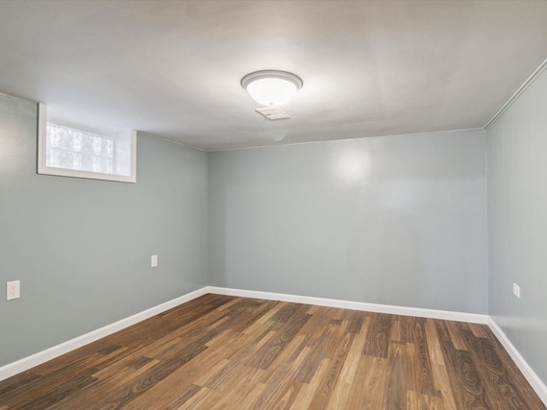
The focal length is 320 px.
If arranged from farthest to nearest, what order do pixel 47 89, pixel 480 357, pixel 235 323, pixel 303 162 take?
pixel 303 162 → pixel 235 323 → pixel 480 357 → pixel 47 89

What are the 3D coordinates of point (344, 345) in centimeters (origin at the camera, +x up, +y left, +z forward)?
(-127, -64, 287)

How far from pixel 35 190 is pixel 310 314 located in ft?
9.77

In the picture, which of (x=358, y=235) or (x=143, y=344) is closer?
(x=143, y=344)

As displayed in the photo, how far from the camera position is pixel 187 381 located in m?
2.24

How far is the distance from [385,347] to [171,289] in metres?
2.51

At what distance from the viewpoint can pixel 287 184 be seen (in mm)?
4235

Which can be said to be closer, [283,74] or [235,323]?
[283,74]

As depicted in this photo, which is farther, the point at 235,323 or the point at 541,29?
the point at 235,323

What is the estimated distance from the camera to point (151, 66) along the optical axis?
6.11 feet

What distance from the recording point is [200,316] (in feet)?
11.8

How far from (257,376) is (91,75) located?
234 cm

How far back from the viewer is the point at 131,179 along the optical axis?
3.33 metres

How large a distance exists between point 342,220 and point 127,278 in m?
2.57

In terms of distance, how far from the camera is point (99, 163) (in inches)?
128

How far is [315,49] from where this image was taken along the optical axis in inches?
66.3

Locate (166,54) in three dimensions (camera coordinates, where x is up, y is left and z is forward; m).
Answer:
(0.83, 0.59, 1.72)

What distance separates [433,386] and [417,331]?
1032mm

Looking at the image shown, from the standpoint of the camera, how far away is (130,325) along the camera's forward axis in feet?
10.7

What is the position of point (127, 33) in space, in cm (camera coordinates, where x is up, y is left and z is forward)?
(83, 70, 150)

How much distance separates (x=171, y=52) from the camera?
169 cm

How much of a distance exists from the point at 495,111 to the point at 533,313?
1.69 meters

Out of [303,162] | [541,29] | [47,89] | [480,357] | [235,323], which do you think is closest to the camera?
[541,29]
